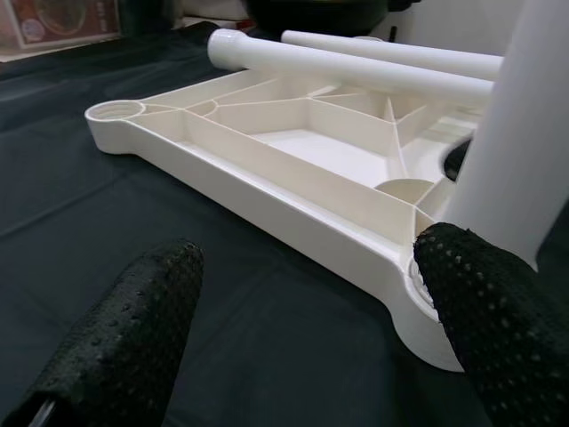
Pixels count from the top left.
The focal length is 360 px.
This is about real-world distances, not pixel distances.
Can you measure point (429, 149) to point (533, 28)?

Roughly 26.2 cm.

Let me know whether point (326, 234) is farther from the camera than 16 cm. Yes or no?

Yes.

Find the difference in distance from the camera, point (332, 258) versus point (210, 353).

Roughly 3.7 cm.

